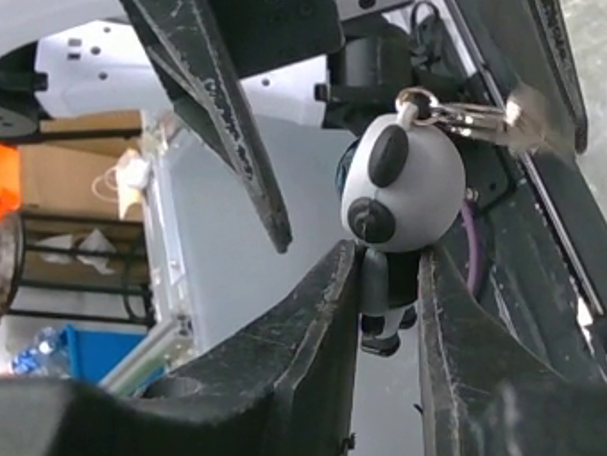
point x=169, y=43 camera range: 176 mm
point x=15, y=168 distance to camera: 2407 mm
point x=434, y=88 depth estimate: 584 mm
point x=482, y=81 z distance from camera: 588 mm
